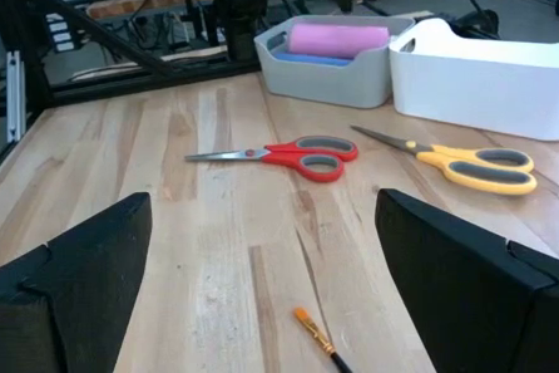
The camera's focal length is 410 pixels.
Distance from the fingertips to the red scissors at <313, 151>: 339 millimeters.
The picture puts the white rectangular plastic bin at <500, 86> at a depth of 402 millimeters.
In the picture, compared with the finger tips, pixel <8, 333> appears lower.
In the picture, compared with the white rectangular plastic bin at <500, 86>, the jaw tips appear lower.
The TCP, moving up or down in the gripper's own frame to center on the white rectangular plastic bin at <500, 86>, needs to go 30 millimeters down.
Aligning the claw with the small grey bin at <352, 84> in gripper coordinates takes 138 millimeters to the right and 53 millimeters down.
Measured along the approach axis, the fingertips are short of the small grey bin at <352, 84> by 412 millimeters.
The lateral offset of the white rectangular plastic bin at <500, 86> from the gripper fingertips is 254 millimeters to the right.
